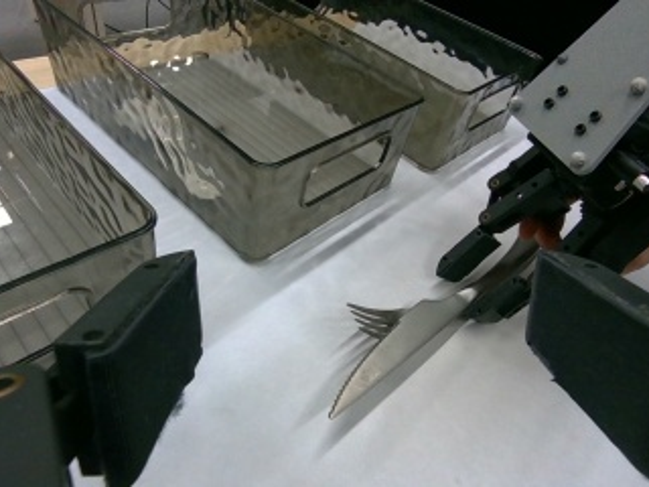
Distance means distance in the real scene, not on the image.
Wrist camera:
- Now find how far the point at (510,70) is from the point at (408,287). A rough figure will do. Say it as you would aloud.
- twenty-eight centimetres
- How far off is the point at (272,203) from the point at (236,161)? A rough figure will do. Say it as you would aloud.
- three centimetres
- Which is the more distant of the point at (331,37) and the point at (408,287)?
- the point at (331,37)
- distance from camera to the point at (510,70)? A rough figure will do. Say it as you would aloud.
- forty-three centimetres
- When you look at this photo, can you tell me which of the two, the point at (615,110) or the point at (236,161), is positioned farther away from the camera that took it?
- the point at (236,161)
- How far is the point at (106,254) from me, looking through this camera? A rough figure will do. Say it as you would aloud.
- seventeen centimetres
